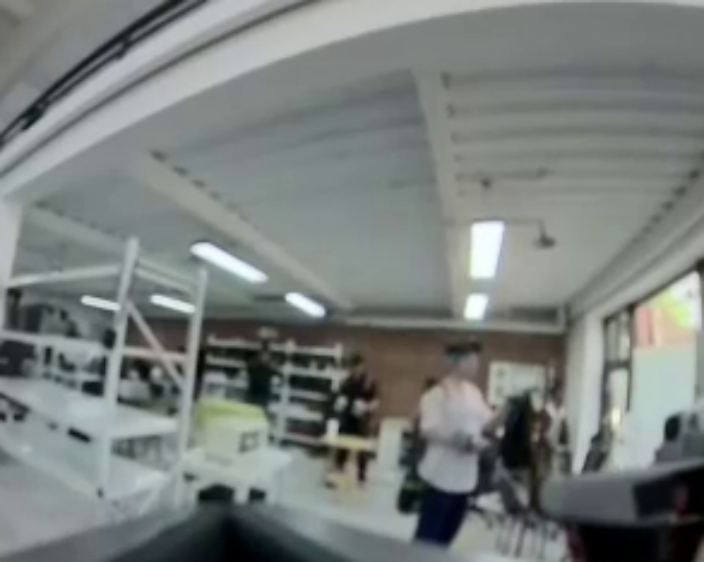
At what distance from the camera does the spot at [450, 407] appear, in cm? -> Close to 229.7 centimetres.
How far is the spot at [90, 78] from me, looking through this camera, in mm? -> 2443 millimetres or so.
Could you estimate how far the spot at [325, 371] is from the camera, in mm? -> Looks like 6427 millimetres.
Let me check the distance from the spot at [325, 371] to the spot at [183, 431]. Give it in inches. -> The distance is about 186.6 inches.
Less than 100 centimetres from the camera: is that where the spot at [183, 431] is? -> no
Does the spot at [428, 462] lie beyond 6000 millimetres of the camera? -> no
